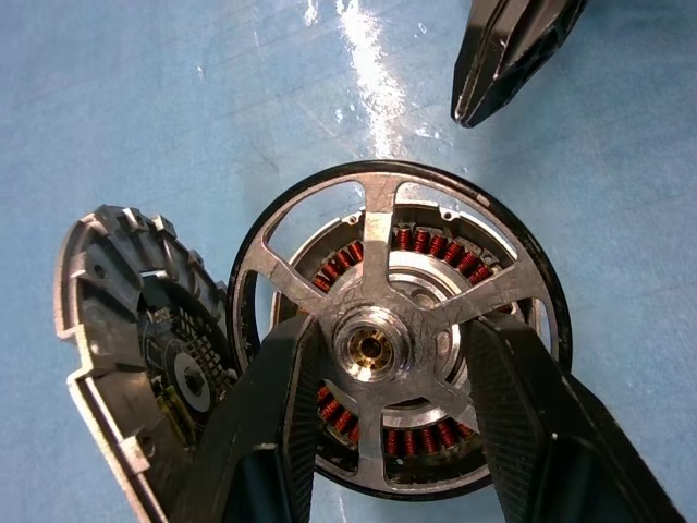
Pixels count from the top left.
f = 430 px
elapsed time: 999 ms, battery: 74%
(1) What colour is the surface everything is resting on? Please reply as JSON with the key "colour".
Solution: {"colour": "blue"}
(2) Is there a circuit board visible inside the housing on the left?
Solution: Yes, a circuit board can be seen inside the housing on the left.
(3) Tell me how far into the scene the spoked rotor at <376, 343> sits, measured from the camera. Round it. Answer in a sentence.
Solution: Along the camera's viewing axis, the spoked rotor at <376, 343> is 10 centimetres out.
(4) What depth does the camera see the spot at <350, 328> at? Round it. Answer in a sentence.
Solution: The distance between the camera and the spot at <350, 328> comes out to 9 centimetres.
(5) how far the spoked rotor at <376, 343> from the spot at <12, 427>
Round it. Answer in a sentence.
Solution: The actual distance between the spoked rotor at <376, 343> and the spot at <12, 427> is close to 23 centimetres.
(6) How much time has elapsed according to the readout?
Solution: The elapsed time is 999 ms.
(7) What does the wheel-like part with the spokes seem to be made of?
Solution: Metal, with a black rim
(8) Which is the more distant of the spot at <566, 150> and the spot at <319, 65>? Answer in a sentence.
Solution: Ranking the spot at <566, 150> and the spot at <319, 65> by depth, the farther comes out as the spot at <319, 65>.
